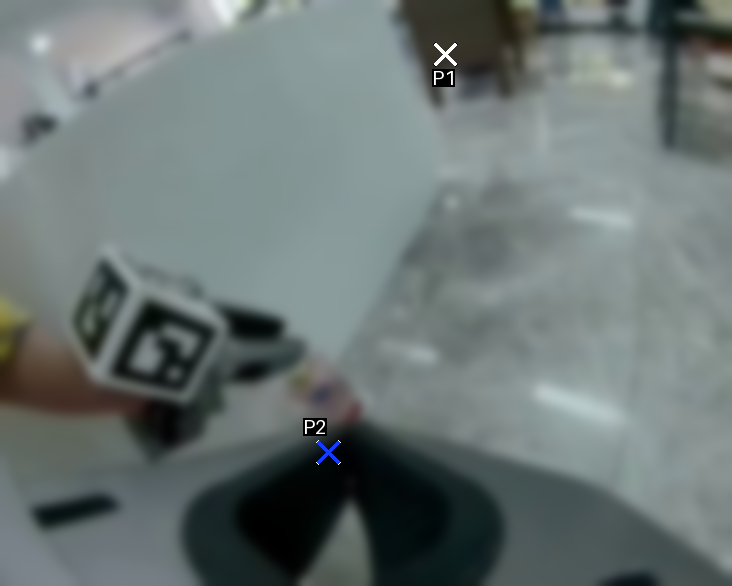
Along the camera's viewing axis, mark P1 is 107.2 cm out.
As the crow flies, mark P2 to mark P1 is 168.2 cm.
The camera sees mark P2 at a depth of 9.3 cm.
